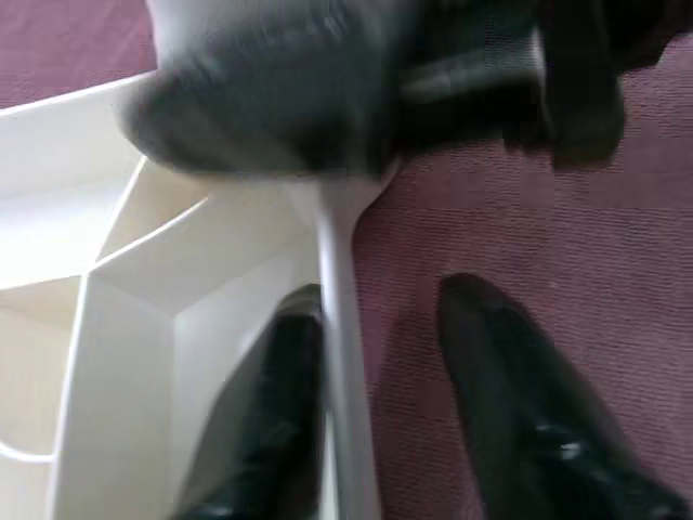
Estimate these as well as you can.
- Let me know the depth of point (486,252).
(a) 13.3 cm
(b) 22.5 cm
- (a) 13.3 cm
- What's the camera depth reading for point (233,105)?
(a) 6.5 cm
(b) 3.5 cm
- (a) 6.5 cm
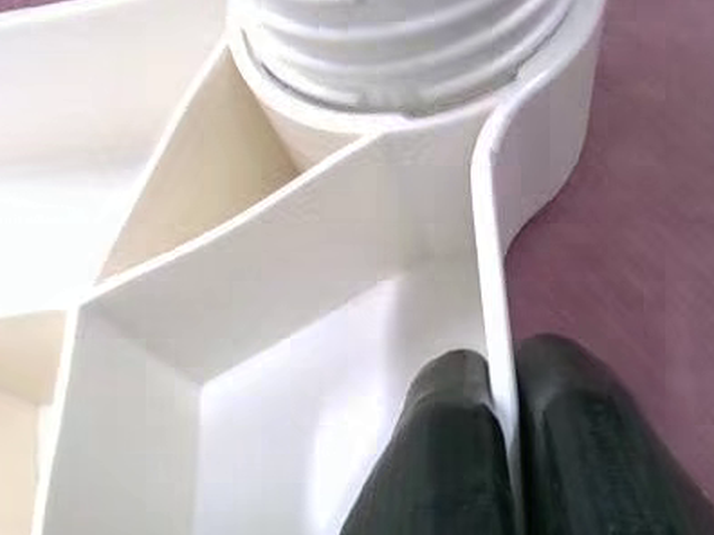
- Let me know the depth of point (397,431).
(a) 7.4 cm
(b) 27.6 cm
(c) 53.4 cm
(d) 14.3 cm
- (a) 7.4 cm
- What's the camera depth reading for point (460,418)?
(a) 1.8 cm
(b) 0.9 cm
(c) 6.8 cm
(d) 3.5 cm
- (c) 6.8 cm
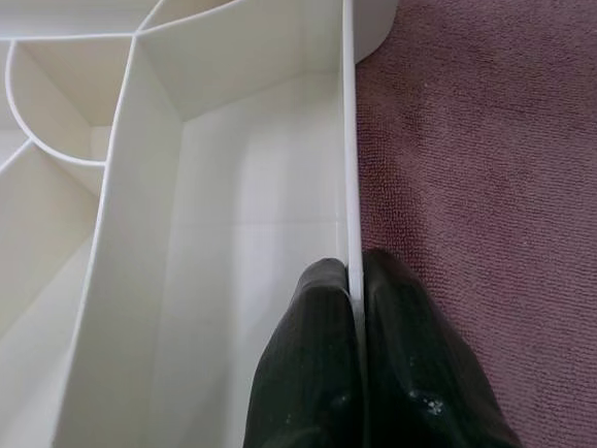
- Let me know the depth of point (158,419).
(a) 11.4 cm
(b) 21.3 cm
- (a) 11.4 cm
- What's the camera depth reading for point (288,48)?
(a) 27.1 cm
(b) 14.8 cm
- (b) 14.8 cm
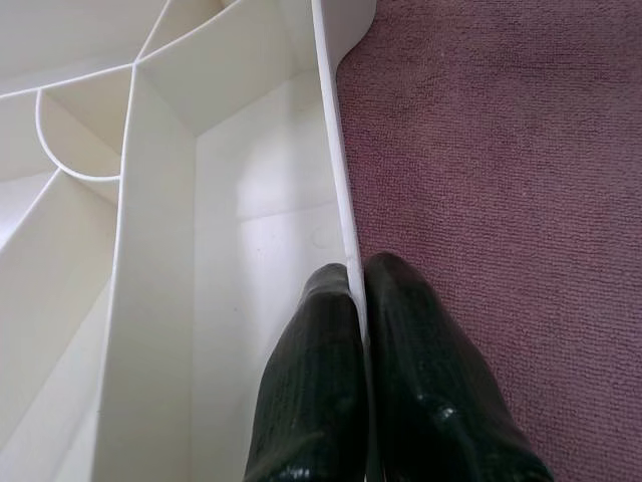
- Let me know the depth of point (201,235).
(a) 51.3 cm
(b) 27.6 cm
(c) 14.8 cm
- (c) 14.8 cm
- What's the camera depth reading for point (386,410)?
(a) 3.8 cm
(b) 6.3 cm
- (b) 6.3 cm
